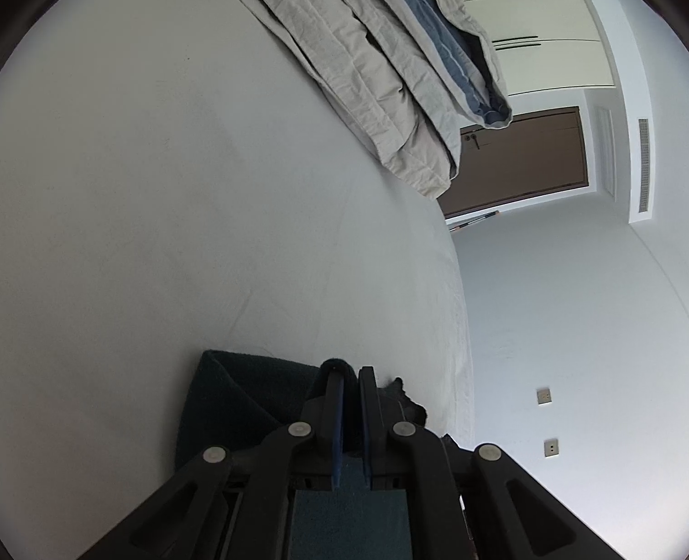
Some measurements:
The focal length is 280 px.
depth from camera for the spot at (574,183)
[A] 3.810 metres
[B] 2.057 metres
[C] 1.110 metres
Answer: B
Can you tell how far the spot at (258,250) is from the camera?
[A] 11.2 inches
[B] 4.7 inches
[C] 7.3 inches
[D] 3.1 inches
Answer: C
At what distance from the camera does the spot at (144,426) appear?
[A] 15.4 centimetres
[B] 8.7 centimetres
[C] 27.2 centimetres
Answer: B
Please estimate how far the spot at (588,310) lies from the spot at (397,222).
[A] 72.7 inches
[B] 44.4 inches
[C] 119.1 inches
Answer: A
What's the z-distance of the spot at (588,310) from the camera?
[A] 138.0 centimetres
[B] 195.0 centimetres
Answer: A
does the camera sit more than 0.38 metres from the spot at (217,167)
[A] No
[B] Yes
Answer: A
